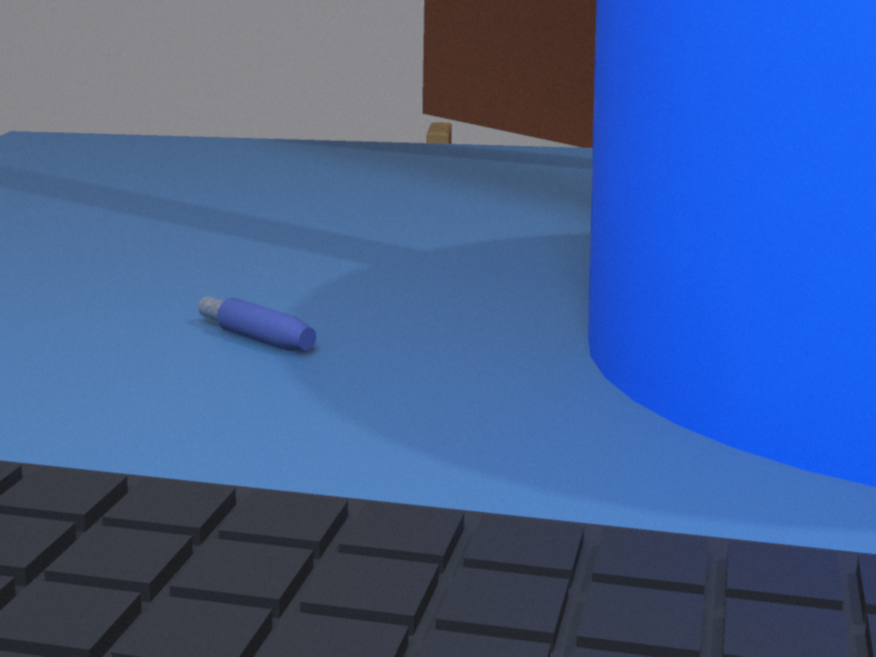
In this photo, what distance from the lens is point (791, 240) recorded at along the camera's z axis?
0.279 m

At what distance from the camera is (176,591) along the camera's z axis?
0.198 meters

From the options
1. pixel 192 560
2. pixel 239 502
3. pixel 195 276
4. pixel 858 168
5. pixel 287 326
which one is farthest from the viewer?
pixel 195 276

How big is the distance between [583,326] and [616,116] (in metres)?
0.078

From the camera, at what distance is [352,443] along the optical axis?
29.8 centimetres

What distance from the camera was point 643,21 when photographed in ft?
0.996

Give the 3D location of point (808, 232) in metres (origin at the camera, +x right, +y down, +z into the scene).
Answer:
(0.072, -0.019, 0.276)

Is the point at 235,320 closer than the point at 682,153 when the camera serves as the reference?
No

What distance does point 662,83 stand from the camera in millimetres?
300

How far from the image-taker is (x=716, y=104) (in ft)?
0.939

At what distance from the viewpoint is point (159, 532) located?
0.704ft

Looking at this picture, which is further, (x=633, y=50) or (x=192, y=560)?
(x=633, y=50)

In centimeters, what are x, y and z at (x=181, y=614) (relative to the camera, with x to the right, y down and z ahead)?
(-3.4, 3.8, 19.0)

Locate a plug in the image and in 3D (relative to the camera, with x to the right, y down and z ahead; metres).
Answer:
[259, 323], at (-0.045, -0.001, 0.358)

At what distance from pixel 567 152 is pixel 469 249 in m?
0.201

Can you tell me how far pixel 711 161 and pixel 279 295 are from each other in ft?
0.517

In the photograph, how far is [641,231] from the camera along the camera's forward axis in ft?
1.032

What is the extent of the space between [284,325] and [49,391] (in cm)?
6.0
